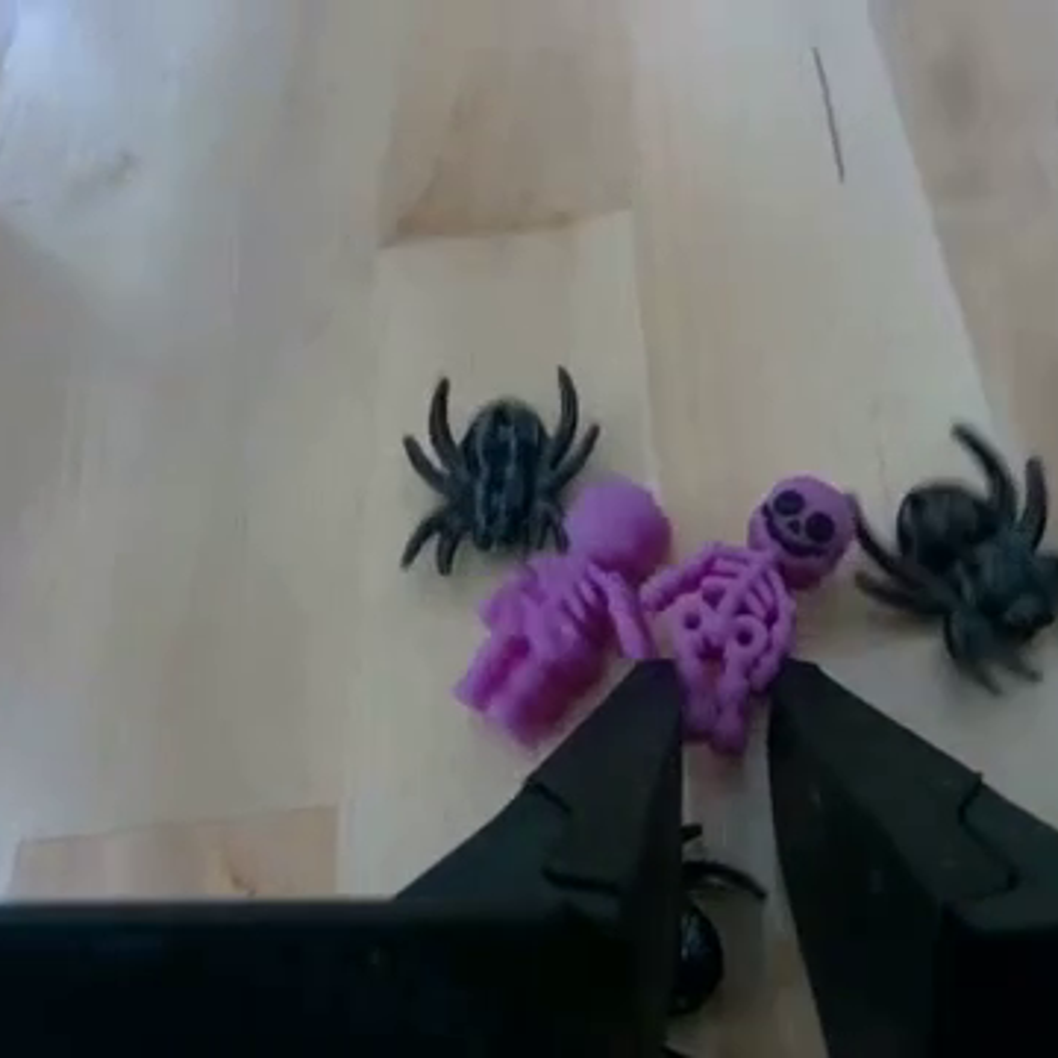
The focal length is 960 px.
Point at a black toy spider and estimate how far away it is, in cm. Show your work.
Location: (504, 471)
Opposite edges: (415, 469), (573, 473)
Apparent size = √((573 - 415)² + (473 - 469)²) = 158 px
Physical size ≈ 2.3 cm
Depth = focal length · physical size / apparent size = 960 · 2.3 / 158 = 14.0 cm
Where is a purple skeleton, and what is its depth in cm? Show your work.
Location: (721, 601)
Opposite edges: (676, 567), (793, 628)
Apparent size = √((793 - 676)² + (628 - 567)²) = 132 px
Physical size ≈ 1.5 cm
Depth = focal length · physical size / apparent size = 960 · 1.5 / 132 = 10.9 cm
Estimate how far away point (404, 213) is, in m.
0.161
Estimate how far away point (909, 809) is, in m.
0.070
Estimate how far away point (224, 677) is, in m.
0.126
